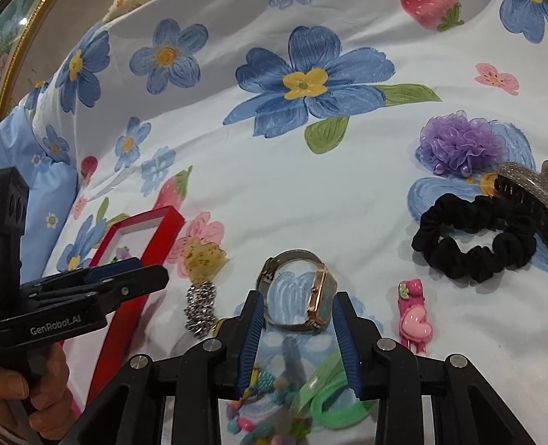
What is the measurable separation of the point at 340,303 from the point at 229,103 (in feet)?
1.383

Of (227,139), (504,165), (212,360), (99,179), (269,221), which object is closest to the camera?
(212,360)

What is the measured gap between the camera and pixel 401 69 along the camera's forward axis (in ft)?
0.950

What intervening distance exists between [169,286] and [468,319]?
26.0cm

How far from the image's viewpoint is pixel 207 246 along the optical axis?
0.222 metres

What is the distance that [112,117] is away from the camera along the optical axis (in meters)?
0.491

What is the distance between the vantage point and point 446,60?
25.8 cm

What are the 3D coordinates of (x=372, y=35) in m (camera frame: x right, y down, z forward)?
(0.158, -0.326, 0.315)

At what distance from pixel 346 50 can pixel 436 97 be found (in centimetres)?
19.4

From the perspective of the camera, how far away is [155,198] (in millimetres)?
402

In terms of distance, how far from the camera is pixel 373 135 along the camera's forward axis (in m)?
0.235

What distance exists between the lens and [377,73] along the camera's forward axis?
1.005 ft

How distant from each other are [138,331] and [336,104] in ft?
1.187

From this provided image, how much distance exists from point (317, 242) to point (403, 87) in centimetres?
25.7

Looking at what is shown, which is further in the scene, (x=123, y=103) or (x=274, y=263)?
(x=123, y=103)

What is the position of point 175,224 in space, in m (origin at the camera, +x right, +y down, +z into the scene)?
(-0.120, 0.002, 0.288)

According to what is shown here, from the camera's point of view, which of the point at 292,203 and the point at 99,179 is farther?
the point at 99,179

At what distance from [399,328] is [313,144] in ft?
0.672

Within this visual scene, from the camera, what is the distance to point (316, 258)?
0.173 metres

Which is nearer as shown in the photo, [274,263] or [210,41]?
[274,263]

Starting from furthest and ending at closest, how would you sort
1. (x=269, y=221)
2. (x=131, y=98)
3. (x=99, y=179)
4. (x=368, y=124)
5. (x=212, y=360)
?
1. (x=99, y=179)
2. (x=131, y=98)
3. (x=368, y=124)
4. (x=269, y=221)
5. (x=212, y=360)

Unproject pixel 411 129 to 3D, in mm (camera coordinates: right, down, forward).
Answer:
(142, -100, 221)

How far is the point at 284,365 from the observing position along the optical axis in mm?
140
